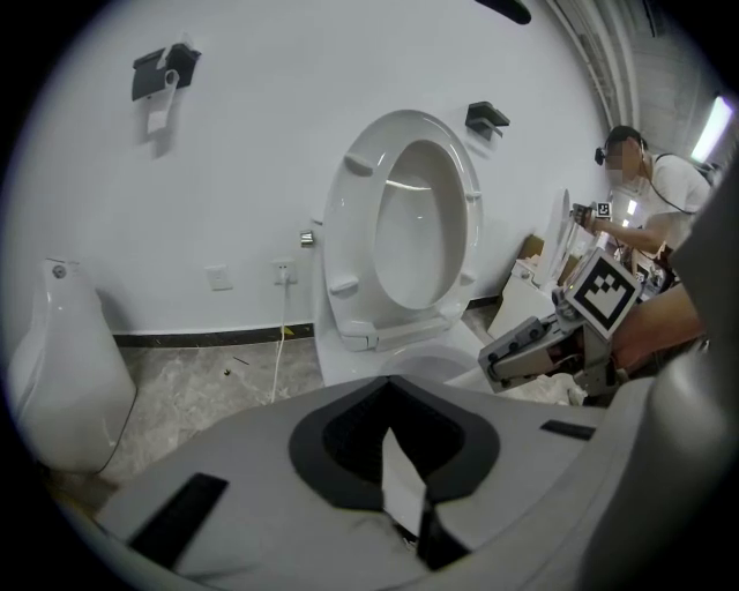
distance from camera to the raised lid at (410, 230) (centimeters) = 33.9
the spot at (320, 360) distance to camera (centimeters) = 30.1
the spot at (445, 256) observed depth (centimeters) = 37.4
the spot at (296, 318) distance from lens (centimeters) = 69.8
